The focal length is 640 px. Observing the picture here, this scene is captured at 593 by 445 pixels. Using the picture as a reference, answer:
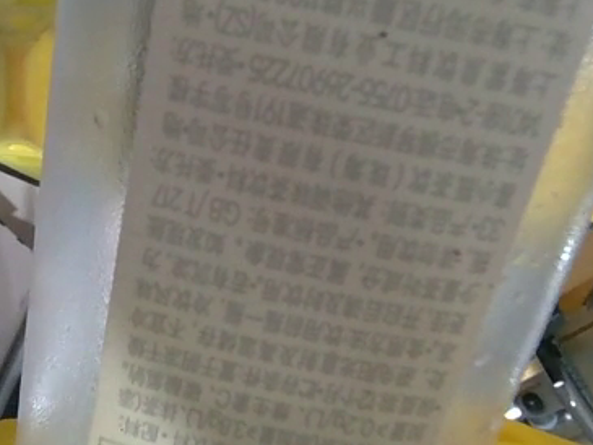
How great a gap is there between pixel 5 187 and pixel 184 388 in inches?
28.25

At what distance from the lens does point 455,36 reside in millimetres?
50

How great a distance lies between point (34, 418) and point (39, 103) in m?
0.058

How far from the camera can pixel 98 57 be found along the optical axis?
0.050 meters

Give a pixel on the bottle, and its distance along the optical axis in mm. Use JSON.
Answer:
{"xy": [340, 176], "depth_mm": 53}

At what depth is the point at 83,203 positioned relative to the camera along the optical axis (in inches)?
2.10

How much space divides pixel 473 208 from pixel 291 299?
0.017 m

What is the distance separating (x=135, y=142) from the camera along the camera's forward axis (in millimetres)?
51

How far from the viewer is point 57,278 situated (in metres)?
0.056

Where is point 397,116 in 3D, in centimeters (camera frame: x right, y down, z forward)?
(0.8, -0.8, 5.2)

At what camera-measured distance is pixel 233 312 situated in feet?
0.186

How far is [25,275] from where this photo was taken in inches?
24.69

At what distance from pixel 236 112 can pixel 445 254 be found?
0.069 ft

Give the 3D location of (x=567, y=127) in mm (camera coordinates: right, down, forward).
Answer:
(21, -8, 53)

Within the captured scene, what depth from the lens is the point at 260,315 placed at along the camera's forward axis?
57 mm
